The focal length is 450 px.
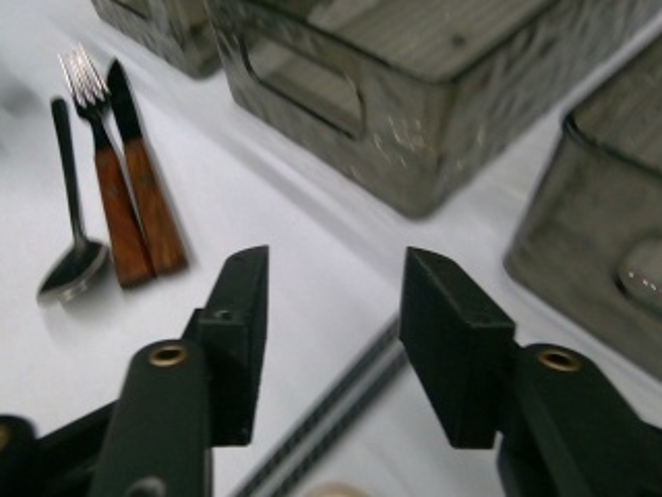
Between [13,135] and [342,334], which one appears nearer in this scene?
[342,334]

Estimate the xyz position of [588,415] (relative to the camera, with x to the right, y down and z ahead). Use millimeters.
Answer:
(32, 21, 59)

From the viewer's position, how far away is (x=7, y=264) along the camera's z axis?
0.719ft

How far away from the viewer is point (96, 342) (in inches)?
7.49

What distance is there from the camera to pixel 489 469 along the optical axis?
0.510 ft

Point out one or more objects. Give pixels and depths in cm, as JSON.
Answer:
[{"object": "stick", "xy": [340, 404], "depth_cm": 16.8}]

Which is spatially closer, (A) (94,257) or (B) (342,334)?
(B) (342,334)

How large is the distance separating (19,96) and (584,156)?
353 mm

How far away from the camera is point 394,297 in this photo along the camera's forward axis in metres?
0.193

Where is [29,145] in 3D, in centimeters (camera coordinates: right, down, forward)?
(-19.4, -6.6, 27.2)

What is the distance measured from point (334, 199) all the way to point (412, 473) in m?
0.125

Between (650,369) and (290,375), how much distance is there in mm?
127

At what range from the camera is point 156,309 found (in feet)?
0.648

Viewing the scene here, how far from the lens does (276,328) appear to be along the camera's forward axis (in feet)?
0.616

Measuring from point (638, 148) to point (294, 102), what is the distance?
167 mm

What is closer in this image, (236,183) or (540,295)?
(540,295)

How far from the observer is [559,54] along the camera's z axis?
0.679 feet

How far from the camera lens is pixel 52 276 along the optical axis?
0.664ft
